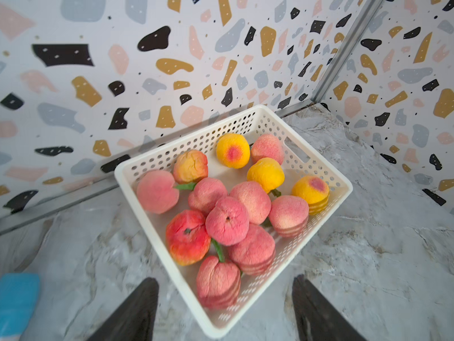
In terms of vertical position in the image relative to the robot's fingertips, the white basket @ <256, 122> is further up.
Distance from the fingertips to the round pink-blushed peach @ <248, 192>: 22.2 centimeters.
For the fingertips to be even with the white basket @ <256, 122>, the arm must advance 40.5 centimeters.
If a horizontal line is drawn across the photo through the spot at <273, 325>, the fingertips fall above it.
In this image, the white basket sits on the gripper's right.
